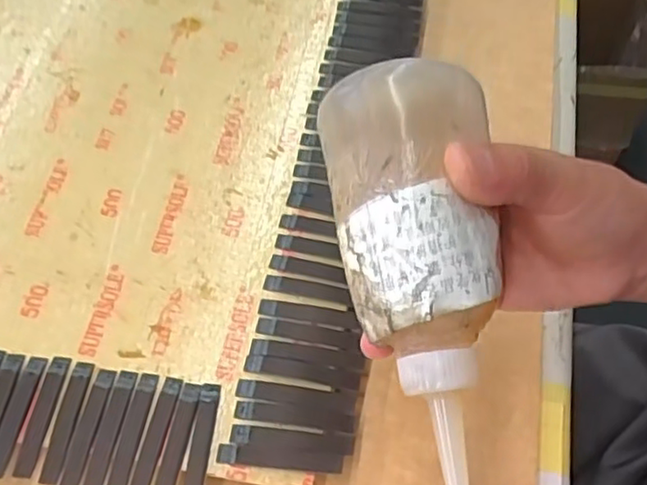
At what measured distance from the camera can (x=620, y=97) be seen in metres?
1.150

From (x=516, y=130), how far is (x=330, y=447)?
9.54 inches

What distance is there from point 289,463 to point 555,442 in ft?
0.450

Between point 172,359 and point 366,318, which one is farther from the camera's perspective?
point 172,359

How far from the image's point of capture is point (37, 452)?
0.314 m

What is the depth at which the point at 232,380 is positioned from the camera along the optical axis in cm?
33.5

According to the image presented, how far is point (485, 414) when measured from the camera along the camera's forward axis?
34.1 cm

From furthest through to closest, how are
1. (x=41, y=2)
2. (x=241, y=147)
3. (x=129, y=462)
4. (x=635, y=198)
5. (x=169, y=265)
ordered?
(x=41, y=2)
(x=241, y=147)
(x=169, y=265)
(x=129, y=462)
(x=635, y=198)

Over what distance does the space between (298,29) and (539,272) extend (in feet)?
0.863

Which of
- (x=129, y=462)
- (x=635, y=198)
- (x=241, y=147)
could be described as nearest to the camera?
(x=635, y=198)

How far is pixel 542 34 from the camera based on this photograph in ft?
1.574

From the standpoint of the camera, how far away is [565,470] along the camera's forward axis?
0.326 meters

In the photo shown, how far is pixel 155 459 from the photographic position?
1.028 ft

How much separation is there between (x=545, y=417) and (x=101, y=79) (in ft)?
1.124

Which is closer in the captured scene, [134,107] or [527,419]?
[527,419]

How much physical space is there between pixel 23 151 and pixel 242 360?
19.3 cm

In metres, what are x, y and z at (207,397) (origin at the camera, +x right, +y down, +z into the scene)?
(-0.058, 0.077, 0.328)

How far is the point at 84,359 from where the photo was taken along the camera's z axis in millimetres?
339

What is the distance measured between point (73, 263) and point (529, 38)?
0.348m

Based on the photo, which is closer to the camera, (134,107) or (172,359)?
(172,359)

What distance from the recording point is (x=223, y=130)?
0.415 m

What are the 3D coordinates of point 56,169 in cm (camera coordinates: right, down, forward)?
(-16.0, -4.4, 40.0)

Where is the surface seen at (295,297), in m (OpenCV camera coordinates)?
(-0.015, 0.030, 0.358)
